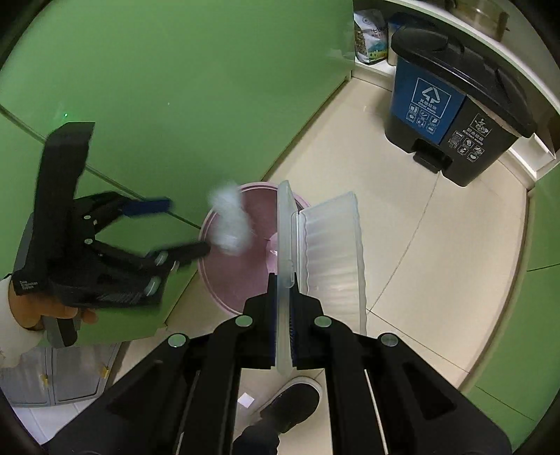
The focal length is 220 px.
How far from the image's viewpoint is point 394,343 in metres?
0.062

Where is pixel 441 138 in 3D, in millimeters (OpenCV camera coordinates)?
(445, -246, 435)

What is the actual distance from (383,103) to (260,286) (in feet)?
2.566

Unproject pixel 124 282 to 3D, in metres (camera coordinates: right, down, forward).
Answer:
(-0.095, 0.034, 0.104)

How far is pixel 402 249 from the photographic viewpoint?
0.530m

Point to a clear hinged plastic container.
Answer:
[333,259]

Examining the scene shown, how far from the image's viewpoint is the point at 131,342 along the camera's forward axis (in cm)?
63.6

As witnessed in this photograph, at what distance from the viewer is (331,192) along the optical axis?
62.0 cm

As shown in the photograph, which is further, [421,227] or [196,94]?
[421,227]

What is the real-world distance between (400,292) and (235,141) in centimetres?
56.0

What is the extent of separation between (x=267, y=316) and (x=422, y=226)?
0.613 metres

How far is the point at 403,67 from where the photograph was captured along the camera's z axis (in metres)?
0.339

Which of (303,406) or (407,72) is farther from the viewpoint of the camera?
(303,406)

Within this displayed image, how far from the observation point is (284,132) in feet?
1.882

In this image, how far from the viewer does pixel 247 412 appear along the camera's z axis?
48.7cm

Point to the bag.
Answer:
[229, 222]

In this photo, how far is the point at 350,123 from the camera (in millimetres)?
672

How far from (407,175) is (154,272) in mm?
692
